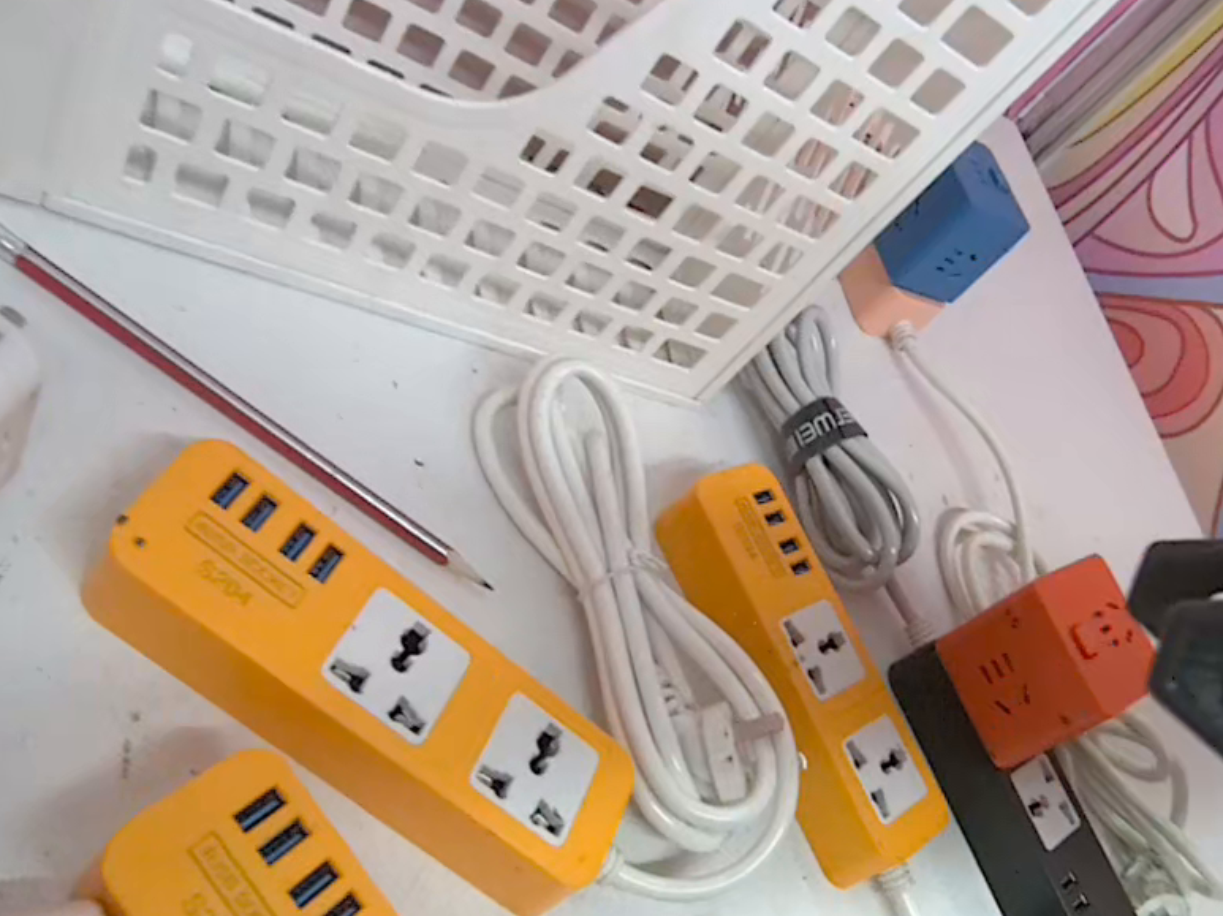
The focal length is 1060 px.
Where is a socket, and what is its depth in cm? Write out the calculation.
Pixel: (238, 586)
Edges: (132, 506), (611, 853)
Size in the image = √((611 - 132)² + (853 - 506)²) = 591 px
Real size ≈ 15.9 cm
Depth = focal length · real size / size in the image = 1060 · 15.9 / 591 = 28.5 cm
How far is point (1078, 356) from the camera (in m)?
0.774
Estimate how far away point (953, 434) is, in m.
0.618
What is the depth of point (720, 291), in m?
0.422
